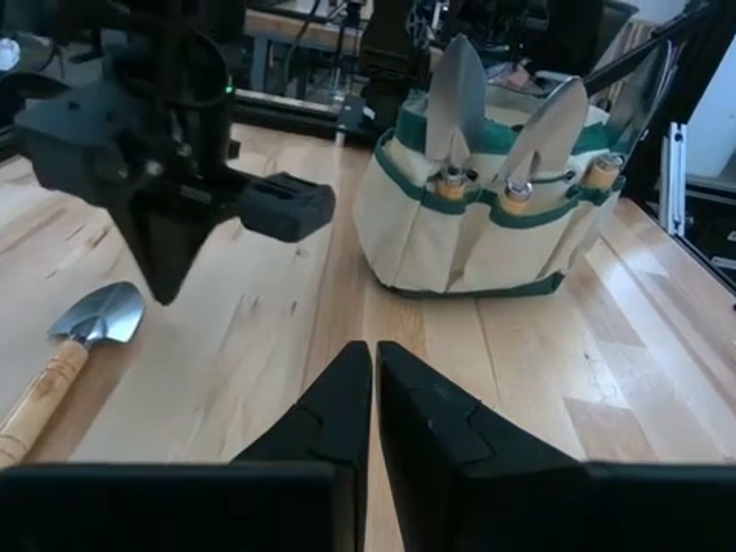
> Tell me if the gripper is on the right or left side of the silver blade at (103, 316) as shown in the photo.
right
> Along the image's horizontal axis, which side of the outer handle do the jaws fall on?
right
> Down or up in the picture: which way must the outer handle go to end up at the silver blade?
up
